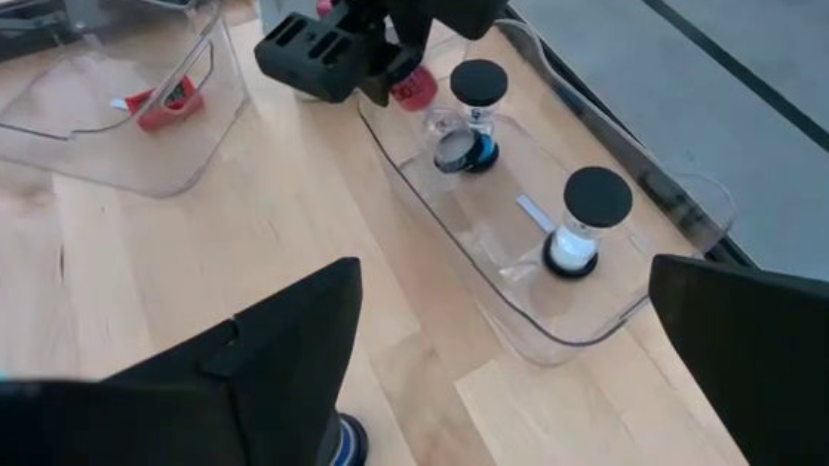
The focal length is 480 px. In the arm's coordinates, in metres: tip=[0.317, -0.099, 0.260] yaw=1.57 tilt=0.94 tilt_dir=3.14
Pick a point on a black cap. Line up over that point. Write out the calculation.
Black cap: pixel (479, 79)
Where the gripper would land: (480, 439)
Offset right in the picture ≈ -0.001 m
Offset up in the picture ≈ 0.246 m
Picture right, in the arm's axes = (cos(yaw), sin(yaw)) = (cos(1.57), sin(1.57)) = (0.001, 1.000)
Picture up, in the arm's axes = (-sin(yaw), cos(yaw)) = (-1.000, 0.001)
Move = offset right × picture right + offset up × picture up = -0.001 × (0.001, 1.000) + 0.246 × (-1.000, 0.001) = (-0.246, -0.001) m
Target = tip + move = (0.317, -0.099) + (-0.246, -0.001) = (0.071, -0.100) m
Distance to move = √((-0.246)² + (-0.001)²) = 0.246 m
Lined up already (within 0.02 m)? 0.246 ≥ 0.02, so no
